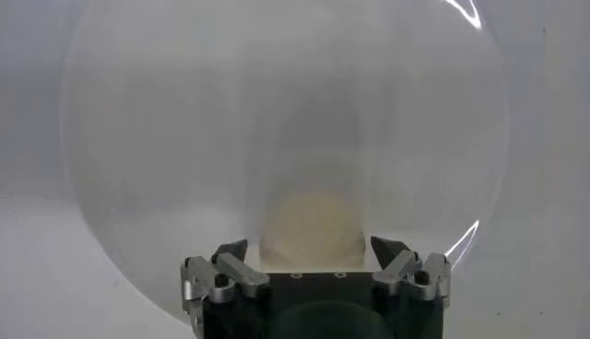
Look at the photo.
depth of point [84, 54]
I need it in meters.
0.195m
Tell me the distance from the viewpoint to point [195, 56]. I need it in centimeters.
21.3cm
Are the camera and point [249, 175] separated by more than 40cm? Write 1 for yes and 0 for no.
0
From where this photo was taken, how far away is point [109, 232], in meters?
0.210m
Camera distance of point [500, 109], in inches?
9.4in
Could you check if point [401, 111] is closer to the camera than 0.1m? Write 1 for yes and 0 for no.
0
